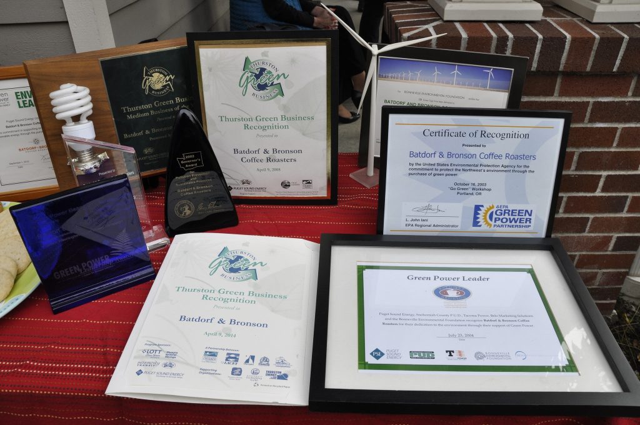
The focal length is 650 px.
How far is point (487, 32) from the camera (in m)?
1.094
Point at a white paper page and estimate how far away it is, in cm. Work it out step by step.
Position in the image: (225, 324)
Endpoints: (106, 393), (315, 266)
Apparent size = sqrt((315 - 106)**2 + (393 - 266)**2) = 245 px
Real size ~ 30.9 cm
Depth = focal length * real size / apparent size = 650 * 30.9 / 245 = 82.0 cm
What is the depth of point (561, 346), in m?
0.777
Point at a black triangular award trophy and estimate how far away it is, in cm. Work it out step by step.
Position in the image: (195, 182)
Endpoints: (184, 109), (202, 230)
Apparent size = sqrt((202 - 184)**2 + (230 - 109)**2) = 122 px
Real size ~ 18.5 cm
Depth = focal length * real size / apparent size = 650 * 18.5 / 122 = 98.6 cm
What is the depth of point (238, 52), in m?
0.990
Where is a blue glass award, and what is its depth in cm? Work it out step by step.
Position in the image: (85, 241)
Endpoints: (19, 229), (148, 254)
Apparent size = sqrt((148 - 19)**2 + (254 - 229)**2) = 131 px
Real size ~ 17.1 cm
Depth = focal length * real size / apparent size = 650 * 17.1 / 131 = 84.8 cm
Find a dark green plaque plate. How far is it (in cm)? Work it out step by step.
Position in the image: (147, 100)
Endpoints: (144, 170), (149, 52)
Apparent size = sqrt((149 - 144)**2 + (170 - 52)**2) = 118 px
Real size ~ 19.0 cm
Depth = focal length * real size / apparent size = 650 * 19.0 / 118 = 104.7 cm
